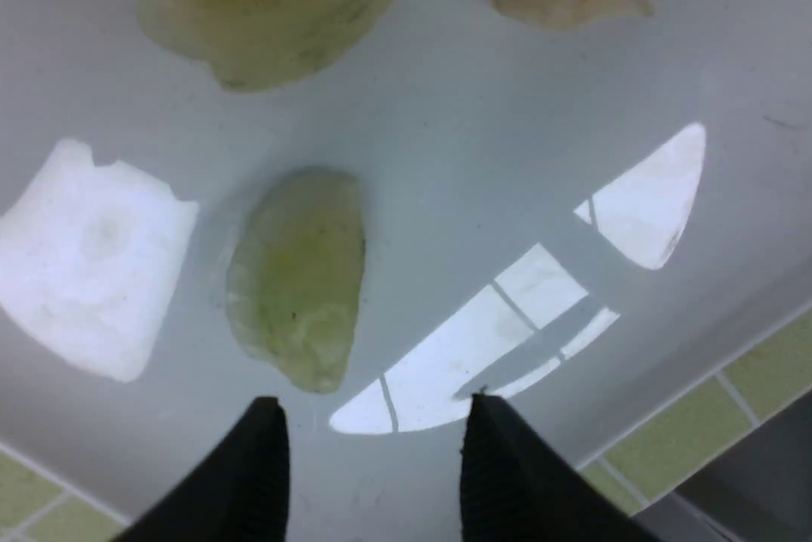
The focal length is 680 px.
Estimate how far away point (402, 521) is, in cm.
21.0
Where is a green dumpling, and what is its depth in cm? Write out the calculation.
Location: (297, 266)
Edges: (281, 371), (309, 171)
Span in the image = √((309 - 281)² + (371 - 171)²) = 202 px
True span ≈ 4.7 cm
Depth = focal length · true span / span in the image = 680 · 4.7 / 202 = 15.8 cm
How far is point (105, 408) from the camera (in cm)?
17.4
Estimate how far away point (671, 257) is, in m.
0.188
